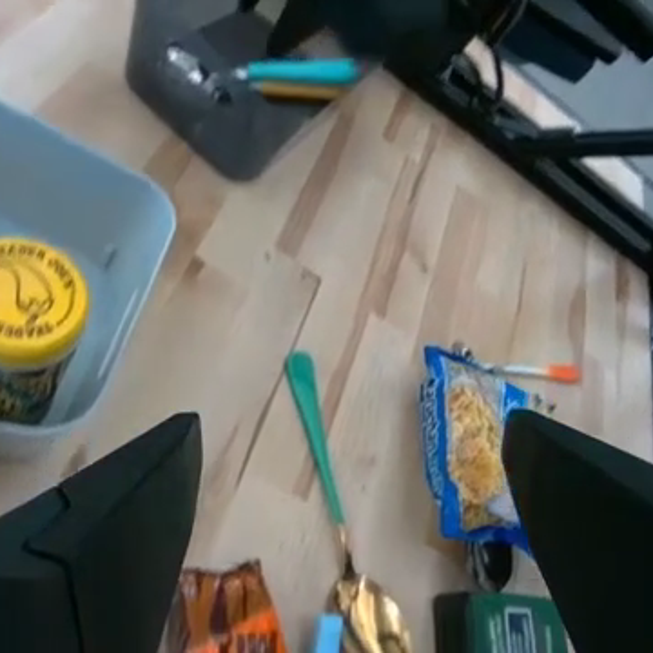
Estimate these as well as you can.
### Tell me whether the jaws would still fall short of the yellow-lidded jar at (15,292) once pushed 8.6 inches along their axis.
No

### left or right to line up w/ the yellow-lidded jar at (15,292)?
Left

